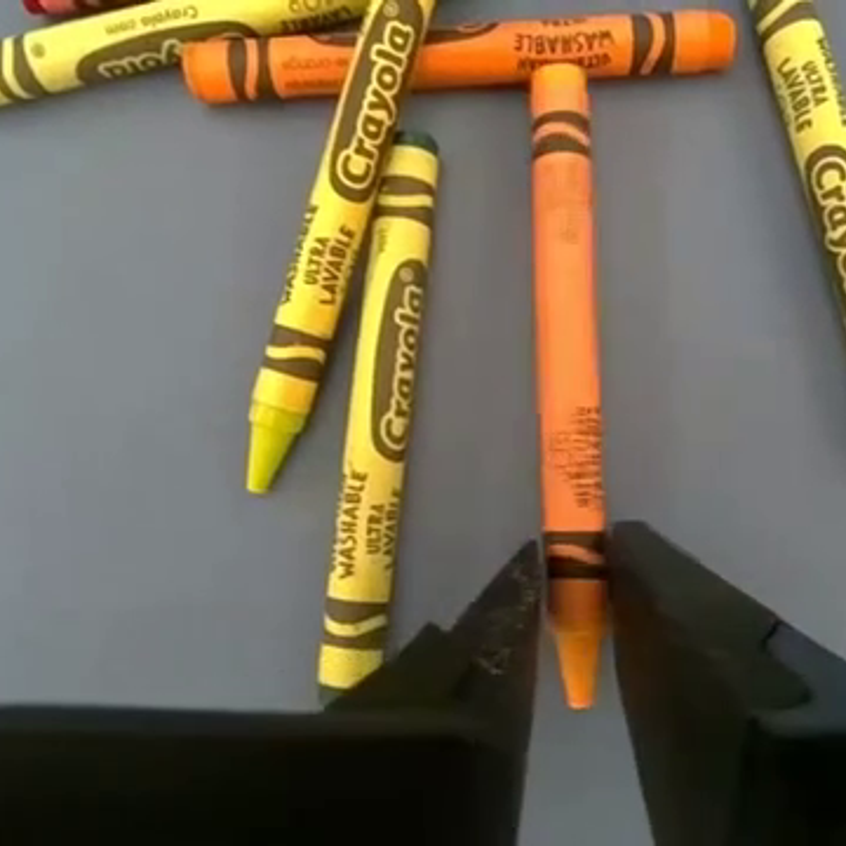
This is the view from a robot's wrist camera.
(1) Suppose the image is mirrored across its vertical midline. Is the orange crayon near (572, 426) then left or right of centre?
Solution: left
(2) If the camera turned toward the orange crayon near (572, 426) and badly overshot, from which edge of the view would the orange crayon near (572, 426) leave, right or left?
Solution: left
